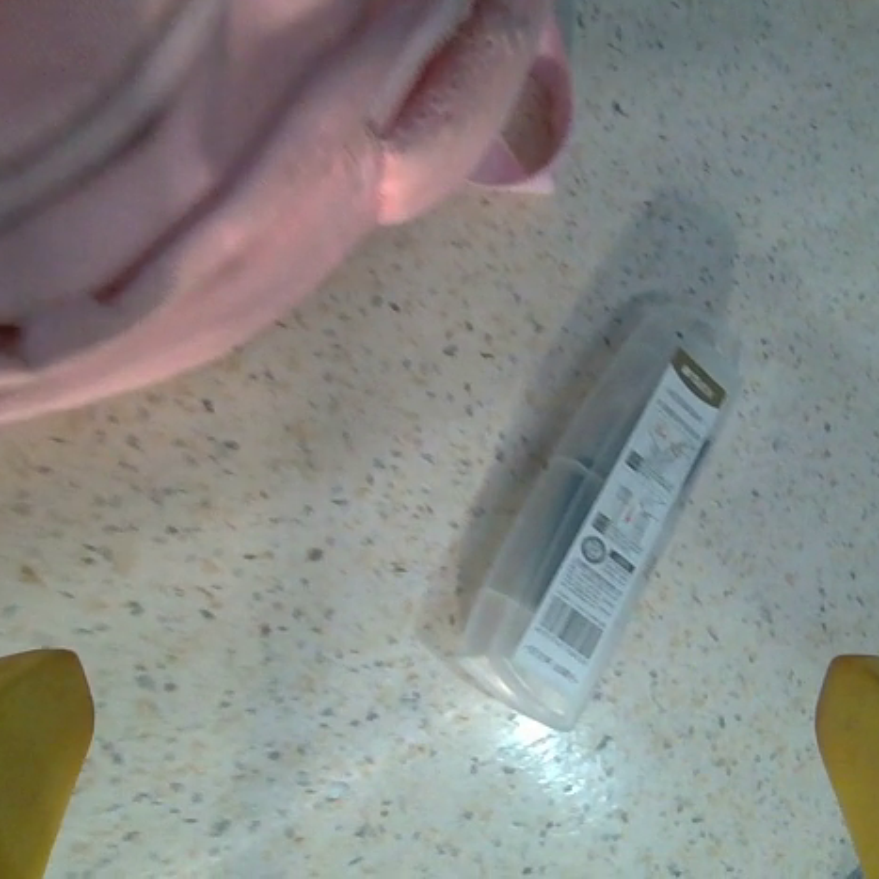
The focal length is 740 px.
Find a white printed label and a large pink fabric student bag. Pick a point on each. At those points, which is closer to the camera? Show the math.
White printed label: at (610, 558), depth ≈ 21.2 cm
Large pink fabric student bag: at (104, 172), depth ≈ 11.5 cm
Comparison: 11.5 < 21.2
Closer: large pink fabric student bag
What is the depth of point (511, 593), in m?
0.201
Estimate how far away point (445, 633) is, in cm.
21.0
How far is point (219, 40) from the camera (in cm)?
12.0
